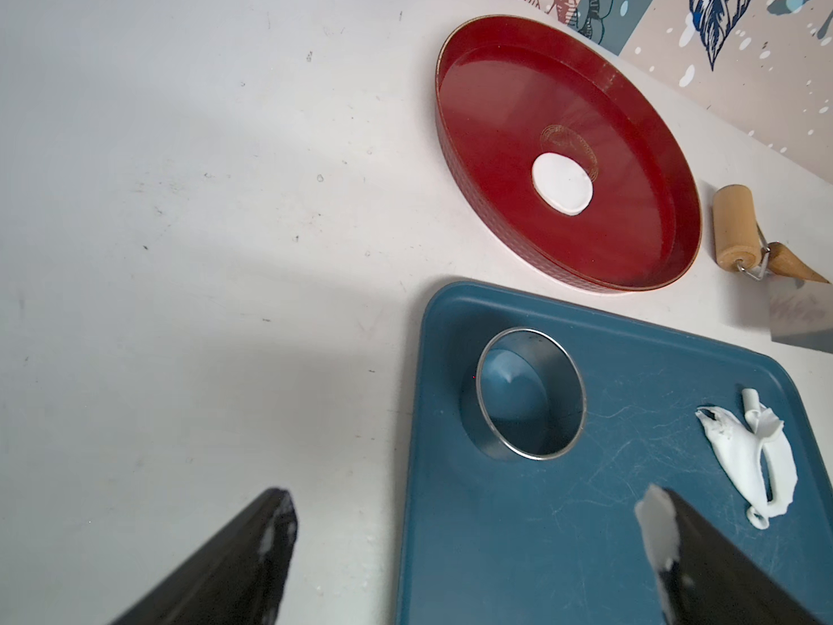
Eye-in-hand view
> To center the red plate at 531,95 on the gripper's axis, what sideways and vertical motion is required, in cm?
6.1 centimetres right, 7.5 centimetres up
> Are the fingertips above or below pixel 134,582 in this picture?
Above
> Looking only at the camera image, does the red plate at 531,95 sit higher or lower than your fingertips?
Higher
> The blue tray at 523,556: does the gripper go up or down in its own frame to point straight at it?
Down
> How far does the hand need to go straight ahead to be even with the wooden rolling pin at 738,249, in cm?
Approximately 31.1 centimetres
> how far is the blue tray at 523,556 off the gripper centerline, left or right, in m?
0.028 metres right
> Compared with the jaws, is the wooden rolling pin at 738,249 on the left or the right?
Right
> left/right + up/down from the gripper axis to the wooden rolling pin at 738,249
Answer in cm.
27.9 centimetres right, 5.9 centimetres down
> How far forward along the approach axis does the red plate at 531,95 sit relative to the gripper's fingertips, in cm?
Approximately 38.1 centimetres
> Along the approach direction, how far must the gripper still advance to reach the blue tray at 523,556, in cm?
Approximately 6.5 centimetres
